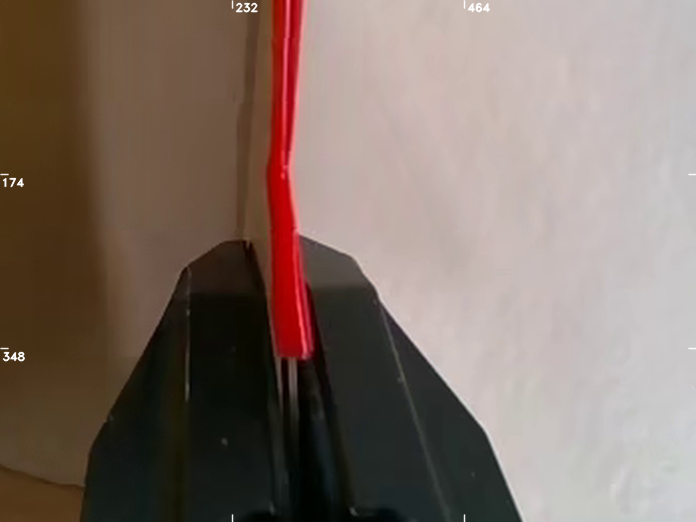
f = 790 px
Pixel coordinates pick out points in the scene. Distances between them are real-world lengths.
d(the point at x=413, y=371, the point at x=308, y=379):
9 millimetres
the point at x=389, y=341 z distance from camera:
72 millimetres
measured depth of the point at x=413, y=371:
71 millimetres
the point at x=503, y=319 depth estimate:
146 millimetres
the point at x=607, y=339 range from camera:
144 millimetres
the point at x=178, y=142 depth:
143 millimetres
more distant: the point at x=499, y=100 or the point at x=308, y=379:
the point at x=499, y=100
